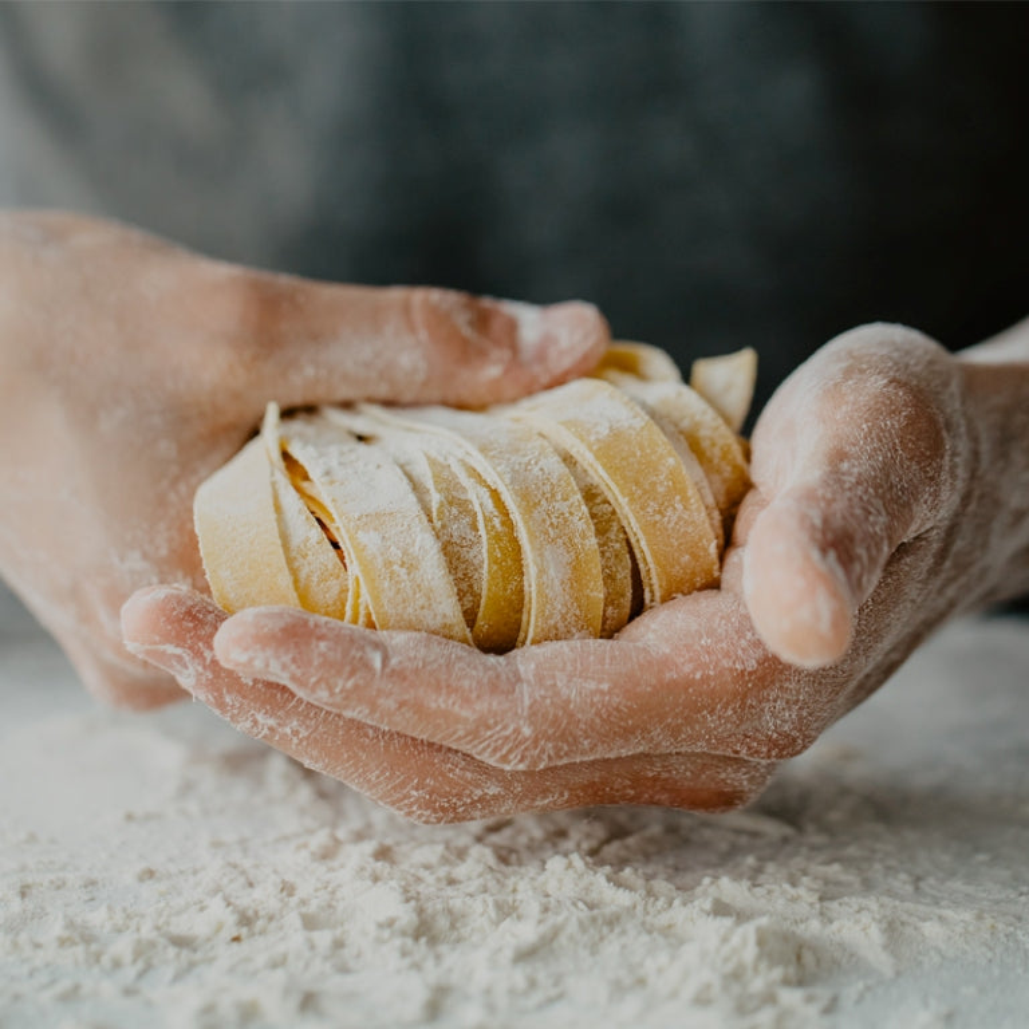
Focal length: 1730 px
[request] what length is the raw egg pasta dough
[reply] Around 100 mm, longest side.
